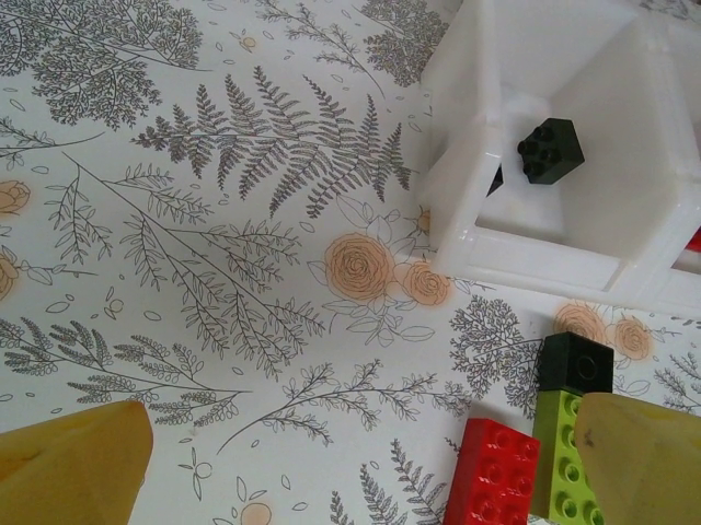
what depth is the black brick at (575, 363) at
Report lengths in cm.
23.0
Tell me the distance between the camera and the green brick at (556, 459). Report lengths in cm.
21.3
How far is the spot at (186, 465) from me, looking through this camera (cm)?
18.4
